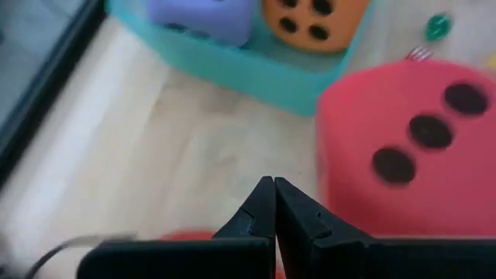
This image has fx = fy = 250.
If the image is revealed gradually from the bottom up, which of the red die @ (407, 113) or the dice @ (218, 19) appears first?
the red die
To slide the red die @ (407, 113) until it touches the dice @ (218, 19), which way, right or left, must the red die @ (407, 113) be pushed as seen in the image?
left
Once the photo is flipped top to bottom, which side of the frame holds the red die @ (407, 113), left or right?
right
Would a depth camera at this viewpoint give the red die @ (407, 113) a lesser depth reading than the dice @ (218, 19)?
yes
